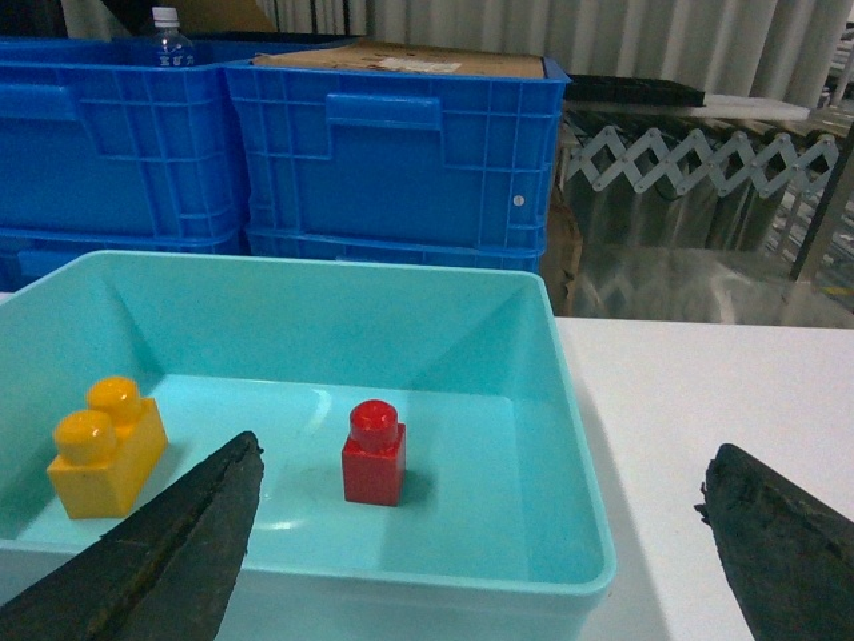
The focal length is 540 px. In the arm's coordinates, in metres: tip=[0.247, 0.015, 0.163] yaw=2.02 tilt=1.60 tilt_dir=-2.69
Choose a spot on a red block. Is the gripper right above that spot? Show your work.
Red block: pixel (372, 456)
Going straight down, the gripper lands: below the picture
Error right in the picture ≈ -0.044 m
Error up in the picture ≈ 0.142 m
Picture right, in the arm's axes = (cos(yaw), sin(yaw)) = (cos(2.02), sin(2.02)) = (-0.434, 0.901)
Picture up, in the arm's axes = (-sin(yaw), cos(yaw)) = (-0.901, -0.434)
Move = error right × picture right + error up × picture up = -0.044 × (-0.434, 0.901) + 0.142 × (-0.901, -0.434) = (-0.109, -0.101) m
New position = tip + move = (0.247, 0.015) + (-0.109, -0.101) = (0.138, -0.086) m
Length of the move = √((-0.109)² + (-0.101)²) = 0.149 m
Lined up (within 0.02 m)? 0.149 ≥ 0.02, so no
